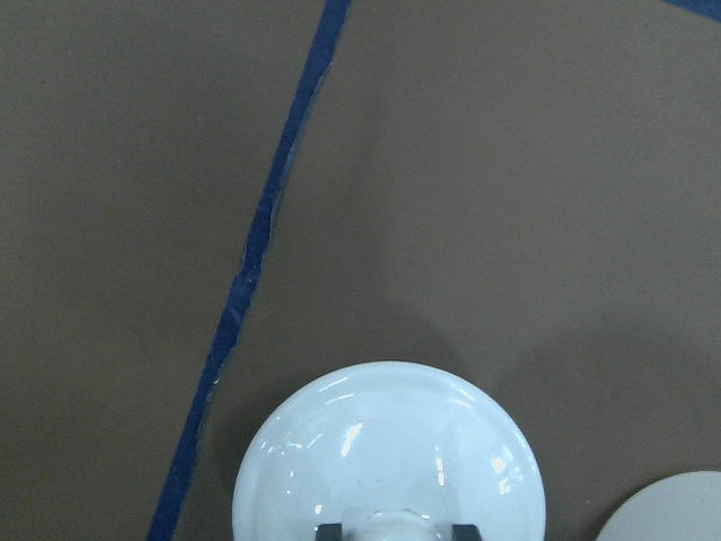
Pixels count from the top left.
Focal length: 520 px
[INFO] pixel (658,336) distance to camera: 21.2 centimeters.
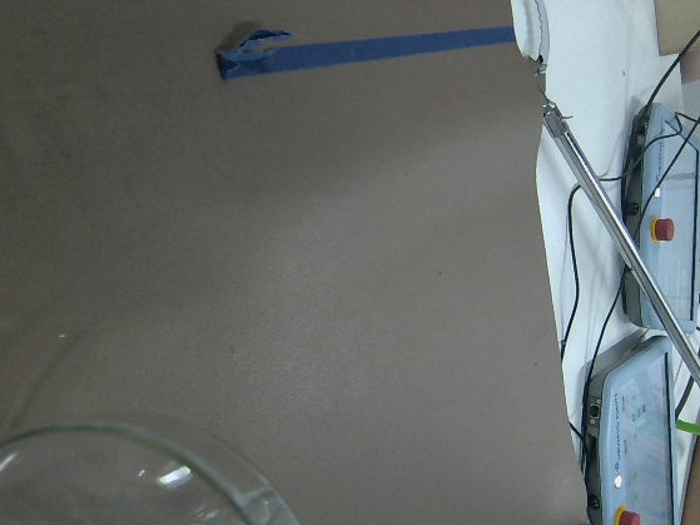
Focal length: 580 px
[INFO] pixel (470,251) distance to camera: 33.9 centimeters.
